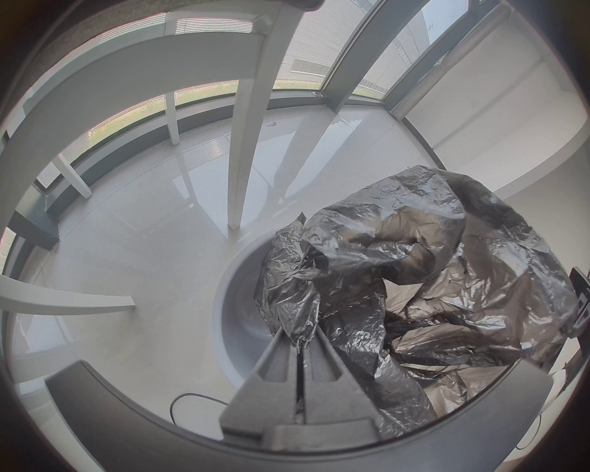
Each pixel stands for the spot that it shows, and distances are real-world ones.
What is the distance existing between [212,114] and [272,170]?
1.030 feet

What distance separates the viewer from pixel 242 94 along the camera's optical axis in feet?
0.372

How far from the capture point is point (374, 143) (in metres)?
0.946

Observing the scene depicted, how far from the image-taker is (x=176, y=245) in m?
0.336

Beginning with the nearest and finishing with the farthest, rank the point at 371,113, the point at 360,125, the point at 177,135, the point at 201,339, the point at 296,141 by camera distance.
the point at 201,339 < the point at 177,135 < the point at 296,141 < the point at 360,125 < the point at 371,113

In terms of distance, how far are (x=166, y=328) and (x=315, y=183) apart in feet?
2.069

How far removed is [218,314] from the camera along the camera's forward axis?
13.1 cm

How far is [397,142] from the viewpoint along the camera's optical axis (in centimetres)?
122.9

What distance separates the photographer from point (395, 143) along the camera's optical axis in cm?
117.2

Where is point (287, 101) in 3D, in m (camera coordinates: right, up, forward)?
(-0.039, 0.673, 0.640)

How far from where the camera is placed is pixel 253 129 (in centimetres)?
15.6

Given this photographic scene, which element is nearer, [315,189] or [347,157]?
[315,189]

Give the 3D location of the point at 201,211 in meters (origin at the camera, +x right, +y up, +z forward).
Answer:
(-0.252, 0.067, 0.385)

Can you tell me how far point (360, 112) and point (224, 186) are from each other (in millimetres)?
1379

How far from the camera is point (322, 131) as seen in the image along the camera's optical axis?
727 millimetres

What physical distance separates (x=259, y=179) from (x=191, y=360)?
0.531 metres

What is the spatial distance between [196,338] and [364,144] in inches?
47.12

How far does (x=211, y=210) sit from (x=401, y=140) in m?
1.897

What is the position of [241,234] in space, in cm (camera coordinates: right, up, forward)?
(-14.4, 0.5, 41.1)

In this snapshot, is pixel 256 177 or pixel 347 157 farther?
pixel 347 157

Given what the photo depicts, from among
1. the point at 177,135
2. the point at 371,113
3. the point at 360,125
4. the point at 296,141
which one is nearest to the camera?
the point at 177,135

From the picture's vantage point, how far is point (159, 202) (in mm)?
343

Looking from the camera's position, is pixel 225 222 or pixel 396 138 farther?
pixel 396 138
